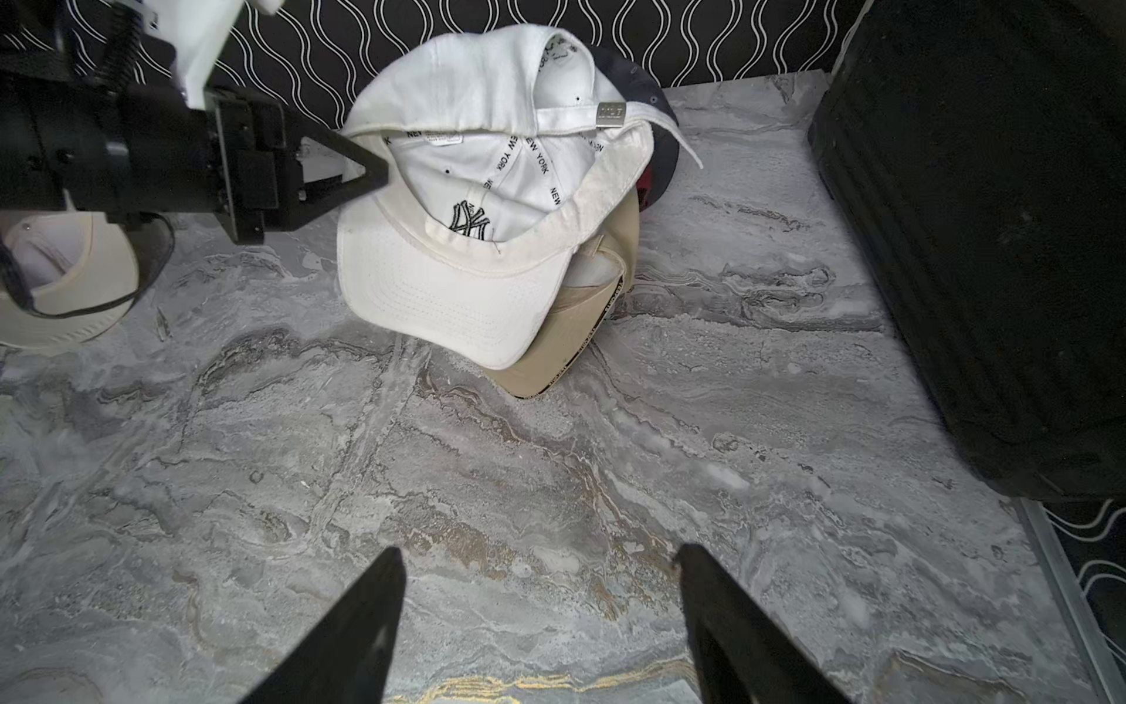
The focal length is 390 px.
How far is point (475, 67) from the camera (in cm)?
32.3
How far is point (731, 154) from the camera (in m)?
0.469
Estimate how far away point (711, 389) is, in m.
0.362
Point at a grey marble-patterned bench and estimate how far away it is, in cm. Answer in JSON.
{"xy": [731, 425], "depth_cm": 34.8}
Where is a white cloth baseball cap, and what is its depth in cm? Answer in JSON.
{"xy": [451, 287], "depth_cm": 30.7}
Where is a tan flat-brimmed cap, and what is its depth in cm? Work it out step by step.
Pixel: (567, 347)
Opposite edges: (507, 392), (640, 227)
Size in pixels = √((640 − 507)² + (392 − 227)²) = 212 px
Physical size ≈ 17.2 cm
Depth = focal length × physical size / size in pixels = 390 × 17.2 / 212 = 31.6 cm
